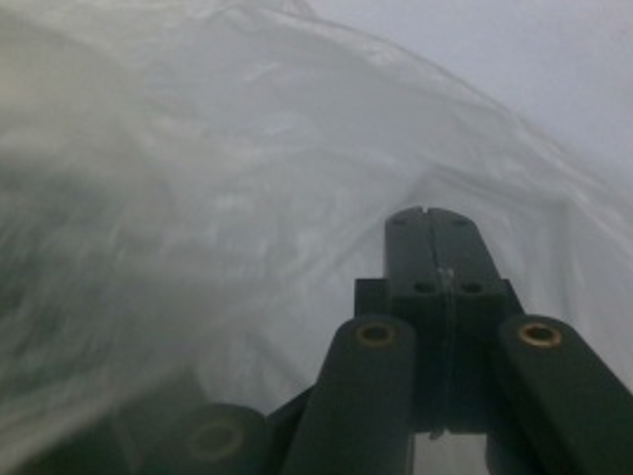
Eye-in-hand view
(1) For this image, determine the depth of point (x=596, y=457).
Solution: 4.7 cm
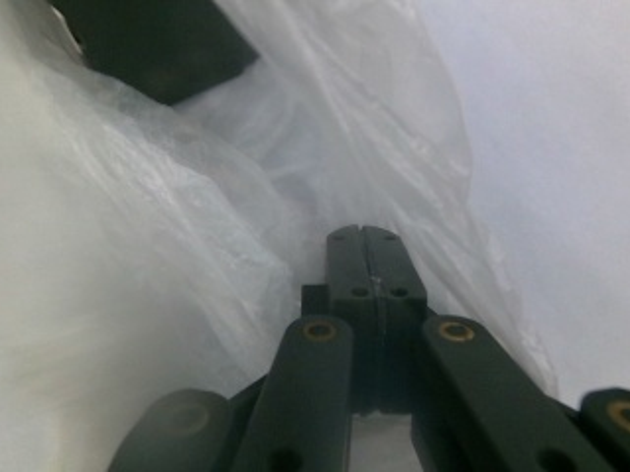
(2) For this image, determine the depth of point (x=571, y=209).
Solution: 14.0 cm
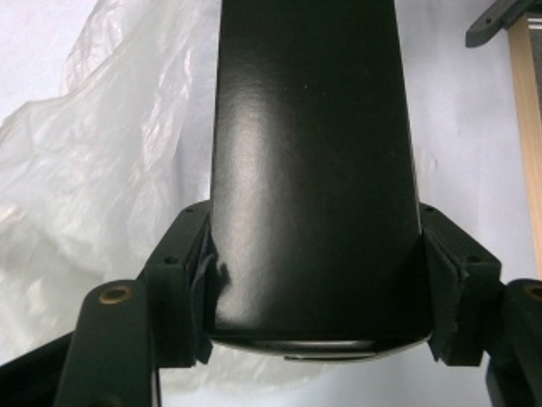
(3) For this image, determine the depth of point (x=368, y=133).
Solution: 9.5 cm
